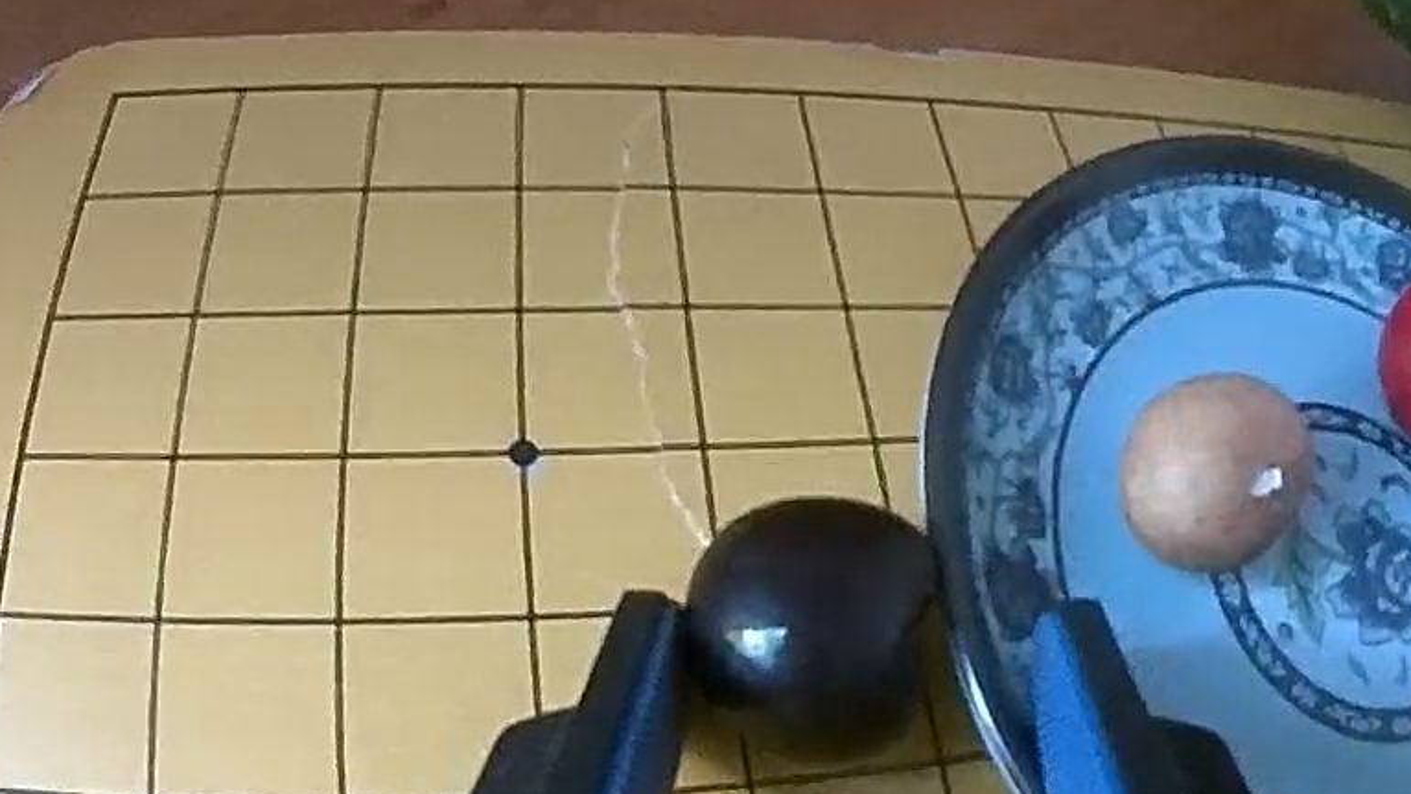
Which is horizontally closer to the image's right edge, the small brown fruit at <1216, 467> or the dark plum at <816, 623>?
[A] the small brown fruit
[B] the dark plum
[A] the small brown fruit
Reading the picture upward from its lower edge, which comes last, the dark plum at <816, 623> or the small brown fruit at <1216, 467>?
[A] the dark plum
[B] the small brown fruit
[B] the small brown fruit
Sliding the small brown fruit at <1216, 467> straight sideways out of the frame, which way is the longer trip, right or left?
[A] right
[B] left
[B] left
If rows were numbered upward starting from the bottom edge, which of the dark plum at <816, 623> or the small brown fruit at <1216, 467> would be in a higher-numbered row?
[A] the small brown fruit
[B] the dark plum
[A] the small brown fruit
